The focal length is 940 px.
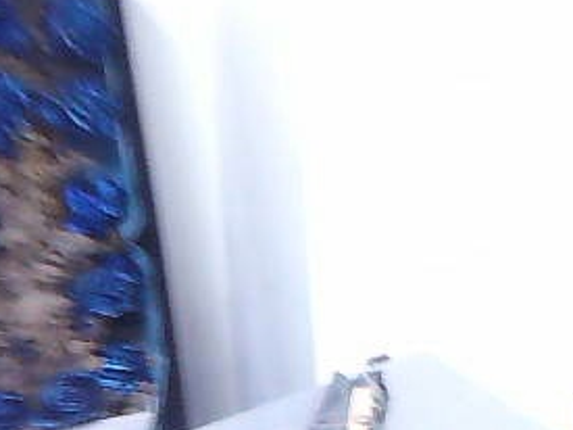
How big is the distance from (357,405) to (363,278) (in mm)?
205

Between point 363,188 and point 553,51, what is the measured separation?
23.1cm

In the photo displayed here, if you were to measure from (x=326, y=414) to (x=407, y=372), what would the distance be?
0.088 m

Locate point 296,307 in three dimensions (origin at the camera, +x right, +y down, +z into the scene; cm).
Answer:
(1.0, 8.1, 84.5)

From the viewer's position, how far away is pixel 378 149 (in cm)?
79.7

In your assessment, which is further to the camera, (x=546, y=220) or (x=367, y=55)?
(x=546, y=220)

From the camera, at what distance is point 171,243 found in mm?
951

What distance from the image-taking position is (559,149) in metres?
0.892

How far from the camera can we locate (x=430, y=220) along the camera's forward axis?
0.843 meters

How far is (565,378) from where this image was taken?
0.985 m

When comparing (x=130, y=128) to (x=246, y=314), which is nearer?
(x=130, y=128)

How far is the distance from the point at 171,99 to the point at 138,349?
243mm

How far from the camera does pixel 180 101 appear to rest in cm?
91.6

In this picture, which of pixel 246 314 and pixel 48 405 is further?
pixel 246 314

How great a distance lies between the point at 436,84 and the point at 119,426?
37.6 cm

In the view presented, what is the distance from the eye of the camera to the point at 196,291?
97.5 centimetres

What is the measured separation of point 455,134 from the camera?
0.829 metres

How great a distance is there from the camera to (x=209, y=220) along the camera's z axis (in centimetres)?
96.3

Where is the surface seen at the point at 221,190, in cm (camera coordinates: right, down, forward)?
(-6.2, -2.4, 95.2)

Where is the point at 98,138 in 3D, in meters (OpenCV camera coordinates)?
(-0.148, -0.062, 0.793)

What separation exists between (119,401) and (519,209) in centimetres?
39.3
